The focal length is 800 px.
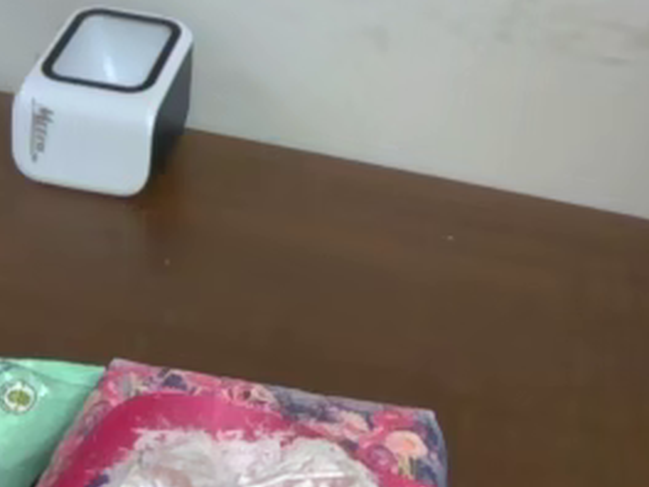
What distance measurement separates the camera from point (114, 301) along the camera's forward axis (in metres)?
0.43

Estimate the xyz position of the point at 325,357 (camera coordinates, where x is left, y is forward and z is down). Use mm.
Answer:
(-2, 407, 58)

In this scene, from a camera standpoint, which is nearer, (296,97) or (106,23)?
(106,23)

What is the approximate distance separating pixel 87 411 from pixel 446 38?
40.1 centimetres

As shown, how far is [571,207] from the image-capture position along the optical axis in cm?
61.1

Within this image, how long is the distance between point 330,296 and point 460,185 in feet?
0.67

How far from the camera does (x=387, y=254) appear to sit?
507 millimetres

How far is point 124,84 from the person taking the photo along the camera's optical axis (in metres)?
0.53

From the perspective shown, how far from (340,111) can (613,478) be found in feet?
1.18

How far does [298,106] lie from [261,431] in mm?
392

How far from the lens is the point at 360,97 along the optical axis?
610 mm

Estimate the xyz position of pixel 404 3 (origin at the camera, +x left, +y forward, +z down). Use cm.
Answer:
(-5.8, 57.1, -17.1)

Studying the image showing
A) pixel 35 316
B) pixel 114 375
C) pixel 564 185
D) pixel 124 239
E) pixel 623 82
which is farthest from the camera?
pixel 564 185

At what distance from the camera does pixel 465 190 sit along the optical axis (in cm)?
61.3

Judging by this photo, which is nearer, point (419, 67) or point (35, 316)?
point (35, 316)

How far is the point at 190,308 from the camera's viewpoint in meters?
0.43

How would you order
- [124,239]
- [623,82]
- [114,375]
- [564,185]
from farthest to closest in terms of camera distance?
[564,185] → [623,82] → [124,239] → [114,375]

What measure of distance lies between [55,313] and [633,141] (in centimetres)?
42.0

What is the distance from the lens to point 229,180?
0.57m

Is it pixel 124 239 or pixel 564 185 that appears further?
pixel 564 185

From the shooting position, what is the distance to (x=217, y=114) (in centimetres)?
64.0

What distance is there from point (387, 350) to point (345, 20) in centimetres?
27.5

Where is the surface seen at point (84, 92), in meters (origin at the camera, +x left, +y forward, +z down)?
(0.148, 0.513, -0.094)
